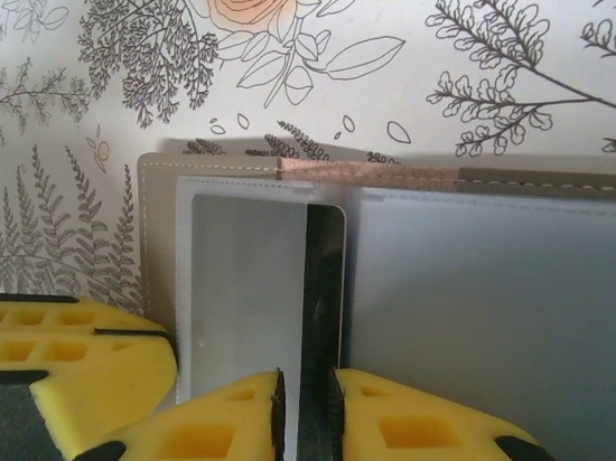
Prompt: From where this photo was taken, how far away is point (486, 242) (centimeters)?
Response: 8.2

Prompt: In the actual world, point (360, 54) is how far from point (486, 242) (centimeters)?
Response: 5.3

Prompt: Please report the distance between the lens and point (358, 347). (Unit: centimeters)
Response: 9.9

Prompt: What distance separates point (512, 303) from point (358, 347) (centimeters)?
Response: 3.4

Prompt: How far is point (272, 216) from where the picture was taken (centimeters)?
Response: 11.1

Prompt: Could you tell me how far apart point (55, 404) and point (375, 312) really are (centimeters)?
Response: 7.9

